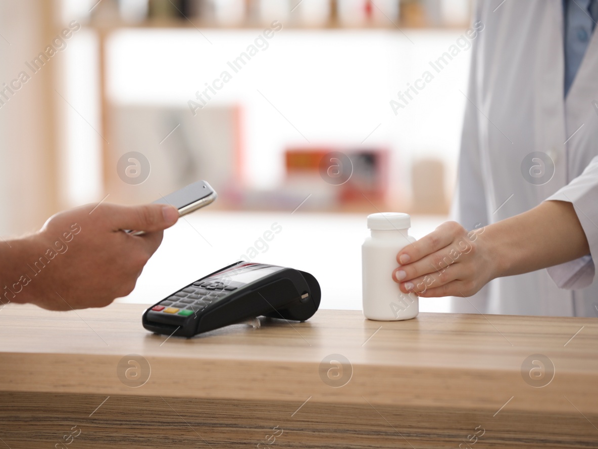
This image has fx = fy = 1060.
The estimated distance from the white pill bottle seen at column 384, row 268 to the smartphone seen at column 187, row 199 is 21.1 cm.
The distance between the lens and the payment terminal is 101.1 cm.
Between the spot at pixel column 553, row 53 and the white pill bottle, the one that comes first in depth is the white pill bottle.
The actual distance between the payment terminal seen at column 236, row 299 and the spot at pixel column 230, row 324 is close to 2.5 cm.
